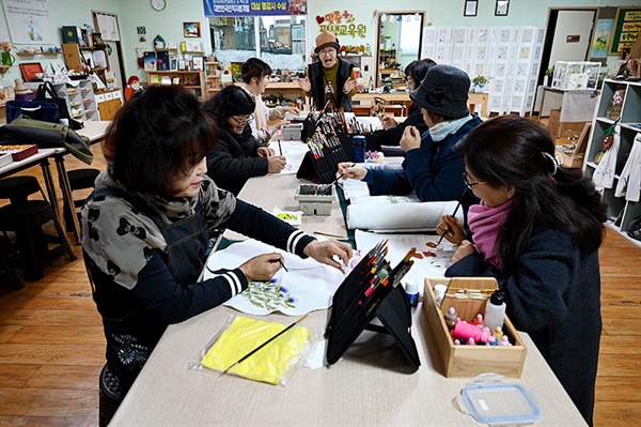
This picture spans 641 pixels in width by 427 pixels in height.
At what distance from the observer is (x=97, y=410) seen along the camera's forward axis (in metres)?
1.73

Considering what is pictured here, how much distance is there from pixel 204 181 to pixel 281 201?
2.03 ft

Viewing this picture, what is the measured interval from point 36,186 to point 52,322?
1211 millimetres

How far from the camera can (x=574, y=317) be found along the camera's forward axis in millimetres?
1047

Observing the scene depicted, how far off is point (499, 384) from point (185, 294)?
2.39ft

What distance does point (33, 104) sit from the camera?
3107mm

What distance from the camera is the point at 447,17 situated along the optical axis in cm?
781

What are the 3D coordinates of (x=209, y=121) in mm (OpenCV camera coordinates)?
(-261, -217, 968)

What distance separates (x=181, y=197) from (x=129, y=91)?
734 centimetres

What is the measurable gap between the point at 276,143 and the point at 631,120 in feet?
9.29

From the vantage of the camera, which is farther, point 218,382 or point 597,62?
point 597,62

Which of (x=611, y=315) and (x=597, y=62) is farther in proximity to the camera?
(x=597, y=62)

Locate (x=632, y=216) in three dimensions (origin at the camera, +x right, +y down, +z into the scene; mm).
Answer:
(2502, 26, 3285)

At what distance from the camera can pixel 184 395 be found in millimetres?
807

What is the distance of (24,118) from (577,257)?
3415mm

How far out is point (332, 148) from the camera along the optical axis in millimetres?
2051

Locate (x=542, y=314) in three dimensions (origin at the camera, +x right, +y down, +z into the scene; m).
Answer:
(0.50, 0.23, 0.93)

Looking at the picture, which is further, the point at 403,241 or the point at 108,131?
the point at 403,241

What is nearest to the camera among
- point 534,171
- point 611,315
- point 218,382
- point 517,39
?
point 218,382

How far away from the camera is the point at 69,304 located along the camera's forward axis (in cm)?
244

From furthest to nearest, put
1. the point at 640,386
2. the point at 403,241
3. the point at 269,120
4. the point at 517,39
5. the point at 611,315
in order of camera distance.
the point at 517,39 → the point at 269,120 → the point at 611,315 → the point at 640,386 → the point at 403,241

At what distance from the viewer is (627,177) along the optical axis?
3143 millimetres

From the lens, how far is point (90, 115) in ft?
21.2
